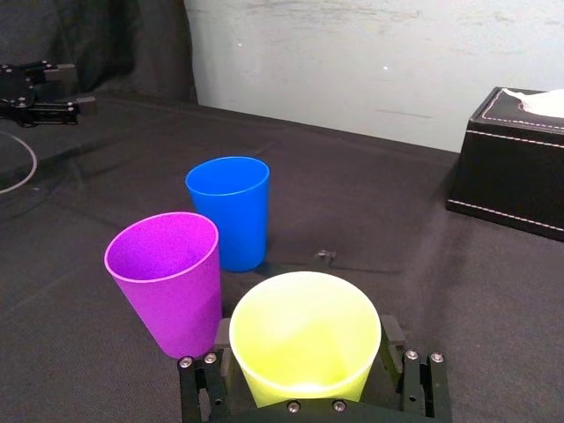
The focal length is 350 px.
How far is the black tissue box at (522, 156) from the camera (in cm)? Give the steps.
Real size ≈ 10.0 cm
Edges: (504, 224), (534, 114)
Size in the image = √((534 − 504)² + (224 − 114)²) = 114 px
Depth = focal length × real size / size in the image = 350 × 10.0 / 114 = 30.7 cm
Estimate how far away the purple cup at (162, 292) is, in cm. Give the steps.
Real size ≈ 9.1 cm
Edges: (159, 214), (165, 354)
Size in the image = √((165 − 159)² + (354 − 214)²) = 140 px
Depth = focal length × real size / size in the image = 350 × 9.1 / 140 = 22.8 cm
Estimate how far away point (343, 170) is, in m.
0.44
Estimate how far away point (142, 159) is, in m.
0.49
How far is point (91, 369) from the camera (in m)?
0.23
